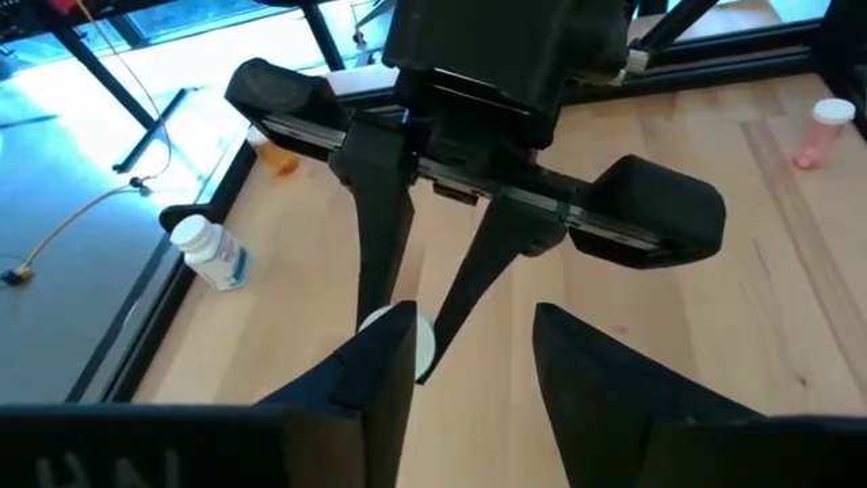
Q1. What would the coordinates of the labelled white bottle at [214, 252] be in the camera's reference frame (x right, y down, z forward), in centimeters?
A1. (-23.7, 0.5, 46.5)

